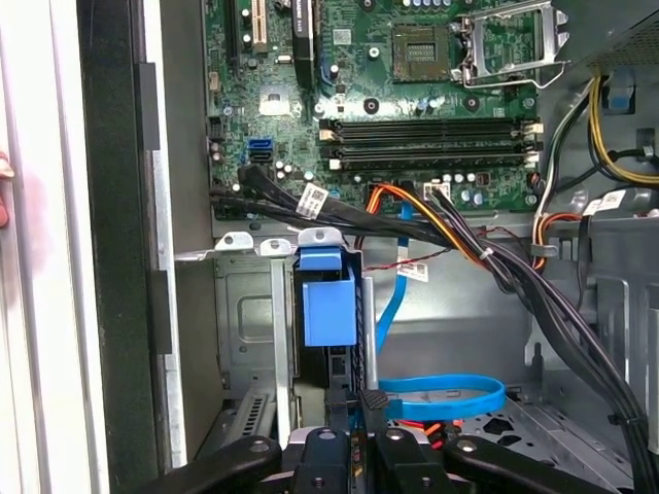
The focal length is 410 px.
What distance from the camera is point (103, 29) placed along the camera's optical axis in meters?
0.142

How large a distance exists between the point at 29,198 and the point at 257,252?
0.852ft

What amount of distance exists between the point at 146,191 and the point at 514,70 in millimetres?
268

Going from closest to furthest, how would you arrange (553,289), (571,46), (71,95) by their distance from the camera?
(553,289)
(571,46)
(71,95)

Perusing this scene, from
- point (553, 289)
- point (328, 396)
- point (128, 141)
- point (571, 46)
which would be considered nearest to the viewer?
point (128, 141)

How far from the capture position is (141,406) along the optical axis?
14.8cm

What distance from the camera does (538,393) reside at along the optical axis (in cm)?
32.2

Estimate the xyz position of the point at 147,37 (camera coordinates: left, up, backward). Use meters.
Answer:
(0.066, 0.079, -0.149)

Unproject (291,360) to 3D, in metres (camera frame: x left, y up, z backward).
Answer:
(0.015, -0.046, -0.171)

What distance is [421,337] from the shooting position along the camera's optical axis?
328 millimetres

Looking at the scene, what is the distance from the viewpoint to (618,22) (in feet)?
0.764

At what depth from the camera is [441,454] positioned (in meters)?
0.105

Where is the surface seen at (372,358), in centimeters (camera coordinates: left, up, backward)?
(-2.0, -4.6, -17.7)

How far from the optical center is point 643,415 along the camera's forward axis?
193 millimetres

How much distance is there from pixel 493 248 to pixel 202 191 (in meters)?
0.193

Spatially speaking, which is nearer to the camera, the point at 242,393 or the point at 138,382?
the point at 138,382

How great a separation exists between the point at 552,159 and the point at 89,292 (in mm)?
371

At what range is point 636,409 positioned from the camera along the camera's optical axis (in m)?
0.195

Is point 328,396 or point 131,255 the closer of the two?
point 131,255

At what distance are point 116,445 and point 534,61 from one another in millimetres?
334

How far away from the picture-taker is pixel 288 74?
29.9cm

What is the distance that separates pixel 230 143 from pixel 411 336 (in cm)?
20.4

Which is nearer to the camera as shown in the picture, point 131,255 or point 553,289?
point 131,255
